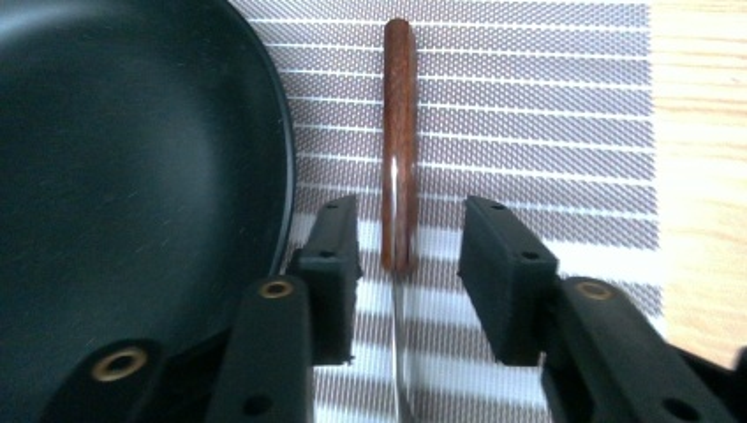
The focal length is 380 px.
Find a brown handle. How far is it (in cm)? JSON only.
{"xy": [400, 64], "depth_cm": 14.4}
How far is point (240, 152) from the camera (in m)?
0.145
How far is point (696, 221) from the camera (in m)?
0.133
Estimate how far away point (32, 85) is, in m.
0.169
